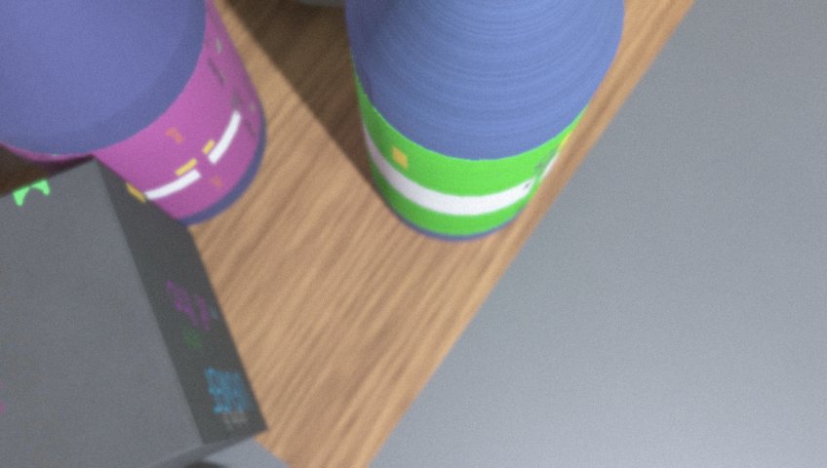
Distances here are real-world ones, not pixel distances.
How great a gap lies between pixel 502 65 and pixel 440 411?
0.515 ft

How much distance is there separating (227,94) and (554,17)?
11.3 centimetres

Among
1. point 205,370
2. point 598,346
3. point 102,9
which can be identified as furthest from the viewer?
point 598,346

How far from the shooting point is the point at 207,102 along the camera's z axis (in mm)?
234

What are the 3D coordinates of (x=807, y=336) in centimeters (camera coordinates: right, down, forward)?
(12.6, 3.3, 30.3)

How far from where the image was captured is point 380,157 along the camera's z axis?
0.797 feet

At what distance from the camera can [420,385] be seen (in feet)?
0.978

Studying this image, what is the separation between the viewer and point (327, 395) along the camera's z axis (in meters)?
0.297

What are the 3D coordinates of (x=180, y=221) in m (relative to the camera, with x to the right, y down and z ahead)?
(-0.073, -0.004, 0.297)

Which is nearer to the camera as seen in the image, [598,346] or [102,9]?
[102,9]

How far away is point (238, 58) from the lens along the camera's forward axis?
0.265 metres

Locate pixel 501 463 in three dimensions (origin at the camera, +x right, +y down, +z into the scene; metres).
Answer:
(0.028, 0.072, 0.296)

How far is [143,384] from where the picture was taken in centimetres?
20.2

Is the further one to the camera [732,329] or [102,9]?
[732,329]

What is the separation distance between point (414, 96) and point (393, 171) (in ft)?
0.208

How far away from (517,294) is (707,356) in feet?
0.208

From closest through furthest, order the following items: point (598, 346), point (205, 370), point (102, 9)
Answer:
point (102, 9), point (205, 370), point (598, 346)

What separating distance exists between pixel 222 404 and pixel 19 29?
0.105m

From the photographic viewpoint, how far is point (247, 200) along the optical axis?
308mm

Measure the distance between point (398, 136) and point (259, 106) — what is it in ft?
0.351

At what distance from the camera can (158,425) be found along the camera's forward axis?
20.0 cm

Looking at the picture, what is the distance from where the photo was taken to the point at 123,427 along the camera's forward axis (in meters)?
0.200
